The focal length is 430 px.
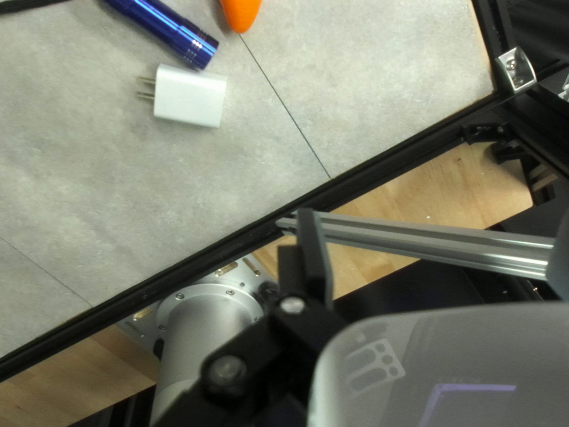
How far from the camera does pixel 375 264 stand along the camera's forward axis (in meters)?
0.47

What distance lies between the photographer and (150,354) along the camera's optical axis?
525mm

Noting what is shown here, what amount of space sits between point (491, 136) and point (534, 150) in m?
0.04

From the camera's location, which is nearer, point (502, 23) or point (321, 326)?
point (321, 326)

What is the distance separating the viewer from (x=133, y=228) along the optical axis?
420 millimetres

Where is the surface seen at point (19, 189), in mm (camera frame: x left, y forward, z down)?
(242, 387, -21)

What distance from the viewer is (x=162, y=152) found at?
1.238 ft

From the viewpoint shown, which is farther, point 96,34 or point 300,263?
point 96,34

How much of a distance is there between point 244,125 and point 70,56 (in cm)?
14.4

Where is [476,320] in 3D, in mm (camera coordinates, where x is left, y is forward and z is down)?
(-36, 80, 20)

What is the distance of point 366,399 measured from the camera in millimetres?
69

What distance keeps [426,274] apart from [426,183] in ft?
0.61

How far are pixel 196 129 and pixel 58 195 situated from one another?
0.15 m

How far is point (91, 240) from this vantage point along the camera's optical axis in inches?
16.71

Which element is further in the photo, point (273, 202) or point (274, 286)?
point (274, 286)

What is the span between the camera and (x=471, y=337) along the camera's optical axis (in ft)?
0.25

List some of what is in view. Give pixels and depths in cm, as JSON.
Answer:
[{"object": "white charger", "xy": [189, 97], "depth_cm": 32.5}, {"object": "blue flashlight", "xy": [163, 31], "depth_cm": 30.5}]

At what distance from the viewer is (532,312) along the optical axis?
3.19 inches
